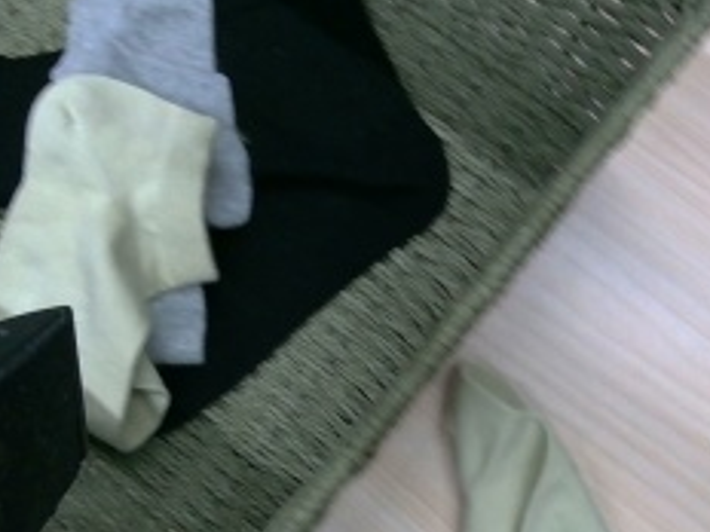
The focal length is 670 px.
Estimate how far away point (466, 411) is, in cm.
28.0
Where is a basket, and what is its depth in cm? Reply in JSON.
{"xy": [543, 16], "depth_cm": 25.2}
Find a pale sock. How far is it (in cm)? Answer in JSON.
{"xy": [99, 246], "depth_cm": 25.0}
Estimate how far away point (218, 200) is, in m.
0.28
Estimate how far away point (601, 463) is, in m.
0.28
